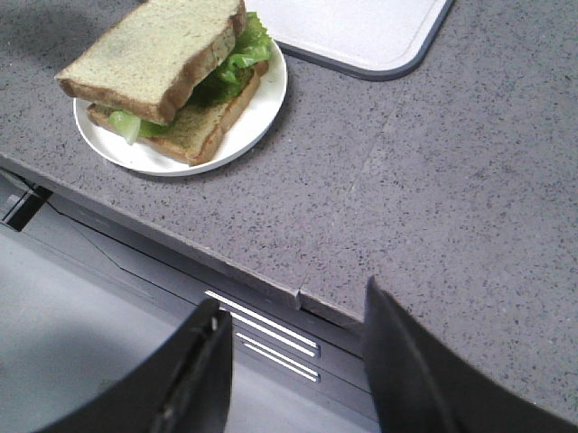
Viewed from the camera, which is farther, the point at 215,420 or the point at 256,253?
the point at 256,253

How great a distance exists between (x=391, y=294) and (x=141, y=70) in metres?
0.24

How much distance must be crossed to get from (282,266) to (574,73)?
305mm

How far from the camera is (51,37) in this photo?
45.2cm

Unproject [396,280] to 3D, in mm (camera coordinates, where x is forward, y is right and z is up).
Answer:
(308, 77, -51)

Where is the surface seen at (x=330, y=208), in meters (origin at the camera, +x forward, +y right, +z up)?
(0.338, 0.034, -0.002)

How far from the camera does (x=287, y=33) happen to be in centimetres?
42.3

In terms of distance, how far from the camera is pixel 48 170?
372 mm

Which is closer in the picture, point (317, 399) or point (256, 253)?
point (256, 253)

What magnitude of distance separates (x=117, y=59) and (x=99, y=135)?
0.07 meters

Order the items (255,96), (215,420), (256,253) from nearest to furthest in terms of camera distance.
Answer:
(215,420) < (256,253) < (255,96)

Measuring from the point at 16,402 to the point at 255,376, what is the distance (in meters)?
0.61

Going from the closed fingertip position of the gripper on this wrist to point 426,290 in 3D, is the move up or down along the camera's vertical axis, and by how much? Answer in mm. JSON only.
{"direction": "down", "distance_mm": 26}

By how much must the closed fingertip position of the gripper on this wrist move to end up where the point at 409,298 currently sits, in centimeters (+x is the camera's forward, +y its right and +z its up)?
(18.5, 8.0, -3.0)

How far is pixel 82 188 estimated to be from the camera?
361 millimetres

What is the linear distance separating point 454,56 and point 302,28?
0.14m

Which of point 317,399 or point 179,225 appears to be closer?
point 179,225

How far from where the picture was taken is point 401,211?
1.094 feet

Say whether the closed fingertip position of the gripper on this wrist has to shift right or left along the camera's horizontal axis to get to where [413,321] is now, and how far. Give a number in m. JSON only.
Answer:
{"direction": "right", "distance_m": 0.024}

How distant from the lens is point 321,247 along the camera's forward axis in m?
0.32

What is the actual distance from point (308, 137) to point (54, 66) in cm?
26.0

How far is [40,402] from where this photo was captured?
1139mm

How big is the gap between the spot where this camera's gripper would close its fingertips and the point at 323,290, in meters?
0.19

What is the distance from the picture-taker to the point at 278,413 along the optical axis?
1089 millimetres

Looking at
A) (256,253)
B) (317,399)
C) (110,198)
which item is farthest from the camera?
(317,399)

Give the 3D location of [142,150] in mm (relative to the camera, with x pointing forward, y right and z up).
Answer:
(369, -119, 46)

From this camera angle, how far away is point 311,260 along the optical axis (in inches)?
12.55
